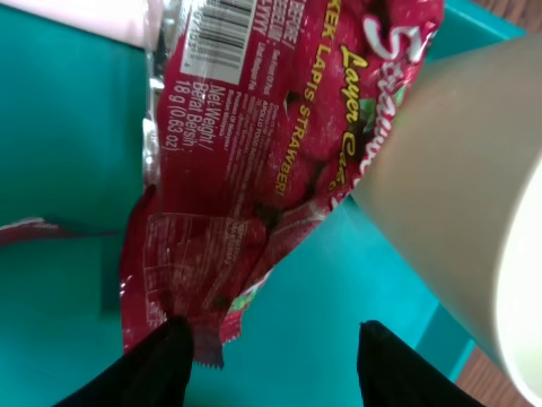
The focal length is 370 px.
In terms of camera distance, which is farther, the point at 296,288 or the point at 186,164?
the point at 296,288

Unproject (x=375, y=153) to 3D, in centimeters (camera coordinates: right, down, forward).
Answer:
(2.6, -1.3, 9.1)

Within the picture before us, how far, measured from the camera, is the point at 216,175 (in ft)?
0.348

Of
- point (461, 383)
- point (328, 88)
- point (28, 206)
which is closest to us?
point (328, 88)

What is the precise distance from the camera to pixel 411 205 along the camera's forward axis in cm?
7.9

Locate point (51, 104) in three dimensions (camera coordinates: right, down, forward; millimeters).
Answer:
(-64, -29, 107)

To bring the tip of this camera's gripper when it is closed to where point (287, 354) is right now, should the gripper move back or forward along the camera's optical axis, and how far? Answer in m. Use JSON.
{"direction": "forward", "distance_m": 0.061}

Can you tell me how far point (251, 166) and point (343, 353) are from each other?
104mm

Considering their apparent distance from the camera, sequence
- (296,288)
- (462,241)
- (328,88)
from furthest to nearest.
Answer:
1. (296,288)
2. (328,88)
3. (462,241)

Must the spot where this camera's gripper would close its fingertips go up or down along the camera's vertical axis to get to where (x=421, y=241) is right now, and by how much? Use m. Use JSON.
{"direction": "up", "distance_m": 0.026}

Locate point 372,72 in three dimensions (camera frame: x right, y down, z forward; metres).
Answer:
(0.024, -0.031, 0.088)

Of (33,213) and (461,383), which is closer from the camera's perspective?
(33,213)

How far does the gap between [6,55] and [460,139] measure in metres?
0.116

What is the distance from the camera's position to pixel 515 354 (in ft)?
0.193

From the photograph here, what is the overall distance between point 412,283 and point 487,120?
111mm

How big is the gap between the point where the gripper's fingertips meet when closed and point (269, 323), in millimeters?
56

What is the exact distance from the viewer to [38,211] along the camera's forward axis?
116mm

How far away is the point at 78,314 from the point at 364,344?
10.0 centimetres

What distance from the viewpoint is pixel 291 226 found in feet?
0.337

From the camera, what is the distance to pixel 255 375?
0.157 metres

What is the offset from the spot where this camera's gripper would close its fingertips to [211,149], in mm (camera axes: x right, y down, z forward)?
(-17, -49, 9)

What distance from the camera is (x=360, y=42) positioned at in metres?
0.088

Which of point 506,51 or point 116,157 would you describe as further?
point 116,157

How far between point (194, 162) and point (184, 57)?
0.028 metres

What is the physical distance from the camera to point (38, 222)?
11.7cm

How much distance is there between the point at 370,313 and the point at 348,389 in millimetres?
43

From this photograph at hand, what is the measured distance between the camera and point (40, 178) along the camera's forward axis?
0.113 meters
